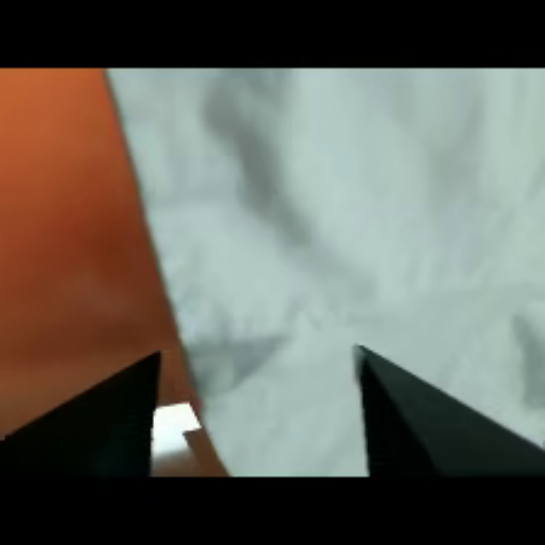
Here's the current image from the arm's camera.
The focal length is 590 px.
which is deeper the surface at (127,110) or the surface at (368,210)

surface at (368,210)

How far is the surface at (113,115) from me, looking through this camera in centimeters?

14.5

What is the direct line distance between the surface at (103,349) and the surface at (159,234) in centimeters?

3.8

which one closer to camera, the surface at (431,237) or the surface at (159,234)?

surface at (159,234)

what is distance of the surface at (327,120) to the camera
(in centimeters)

18.3

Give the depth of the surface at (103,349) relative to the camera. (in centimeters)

17.3

